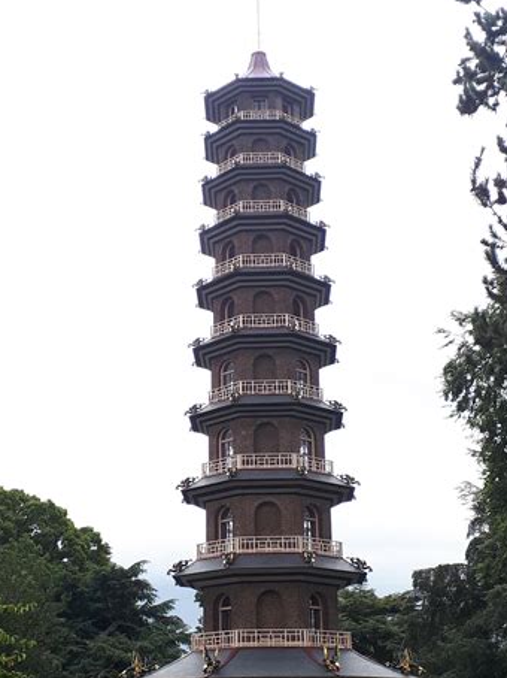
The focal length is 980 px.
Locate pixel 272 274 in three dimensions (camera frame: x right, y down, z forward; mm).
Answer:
(806, -2797, 42799)

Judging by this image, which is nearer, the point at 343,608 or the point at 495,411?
the point at 495,411

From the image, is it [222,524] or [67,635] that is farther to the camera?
[67,635]

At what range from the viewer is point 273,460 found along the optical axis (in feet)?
130

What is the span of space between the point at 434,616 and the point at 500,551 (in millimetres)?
24511

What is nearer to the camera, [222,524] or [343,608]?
[222,524]

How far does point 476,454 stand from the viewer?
2693 cm

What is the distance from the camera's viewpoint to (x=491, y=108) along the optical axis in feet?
62.0

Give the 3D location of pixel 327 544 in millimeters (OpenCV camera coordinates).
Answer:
(2981, 8273, 39390)

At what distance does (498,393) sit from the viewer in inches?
970

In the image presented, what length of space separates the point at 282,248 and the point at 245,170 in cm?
405

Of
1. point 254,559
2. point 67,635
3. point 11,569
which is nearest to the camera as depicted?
point 11,569

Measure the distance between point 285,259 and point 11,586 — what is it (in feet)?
76.2

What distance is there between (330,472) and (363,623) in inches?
690

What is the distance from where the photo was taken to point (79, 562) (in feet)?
194

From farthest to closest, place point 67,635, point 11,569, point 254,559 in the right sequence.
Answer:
point 67,635 > point 254,559 > point 11,569

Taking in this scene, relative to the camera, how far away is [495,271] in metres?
18.1

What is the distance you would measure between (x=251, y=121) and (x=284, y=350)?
11456mm

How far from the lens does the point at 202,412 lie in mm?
41385

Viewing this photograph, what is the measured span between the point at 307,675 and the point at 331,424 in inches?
453

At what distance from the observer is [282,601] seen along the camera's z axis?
3772 centimetres

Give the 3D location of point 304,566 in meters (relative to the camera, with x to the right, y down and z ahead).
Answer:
(1.96, 8.66, 37.11)

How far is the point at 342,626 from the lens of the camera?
52.8m
